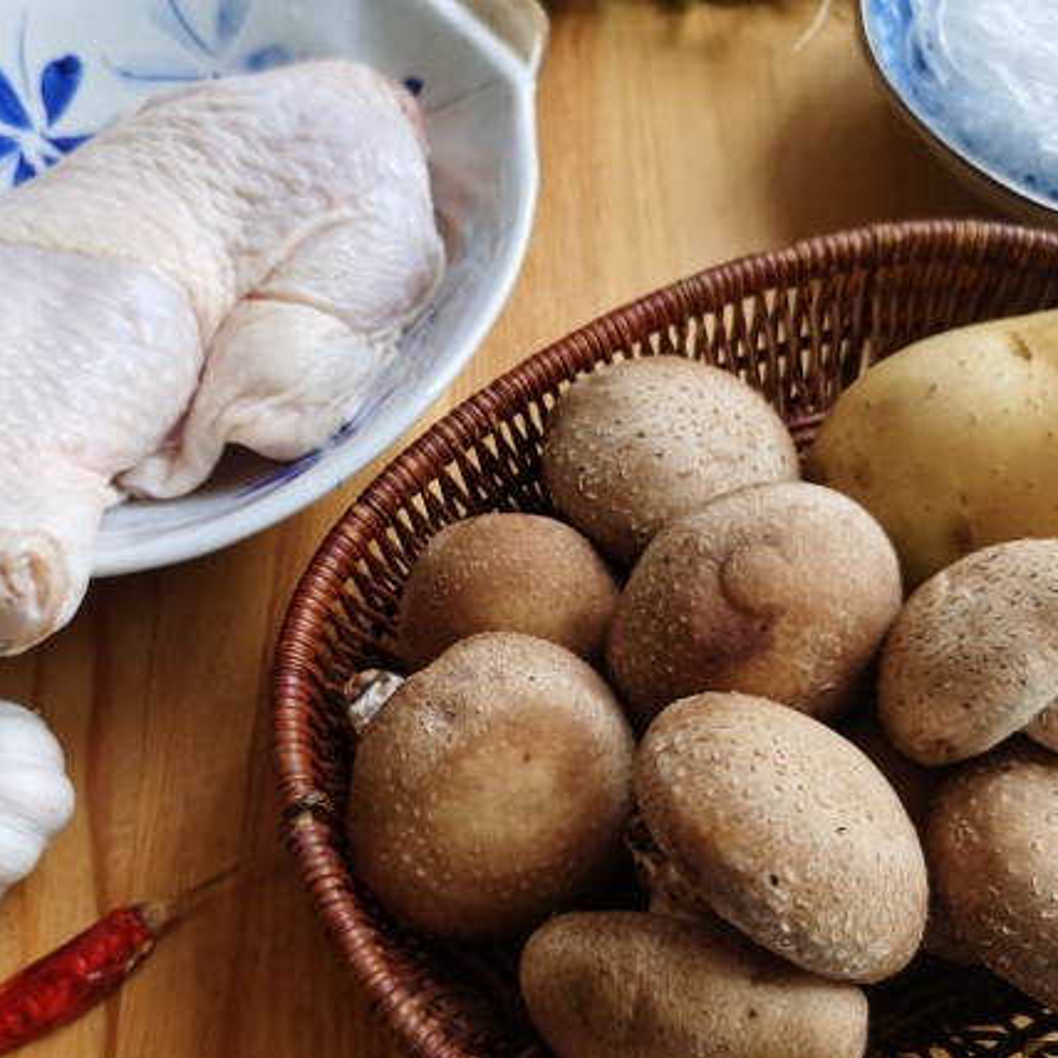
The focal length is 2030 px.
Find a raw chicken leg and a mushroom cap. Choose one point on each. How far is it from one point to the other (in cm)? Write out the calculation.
Raw chicken leg: pixel (139, 325), depth ≈ 44.5 cm
Mushroom cap: pixel (491, 789), depth ≈ 35.9 cm
Offset across the image ≈ 12.0 cm
Depth offset = 44.5 − 35.9 = 8.6 cm
Distance = √(offset across the image² + depth offset²) = √(12.0² + 8.6²) = 14.8 cm
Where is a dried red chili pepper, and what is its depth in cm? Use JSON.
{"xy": [16, 1002], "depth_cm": 39.9}
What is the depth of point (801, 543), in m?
0.370
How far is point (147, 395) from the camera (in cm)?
44.2
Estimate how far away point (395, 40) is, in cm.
51.9
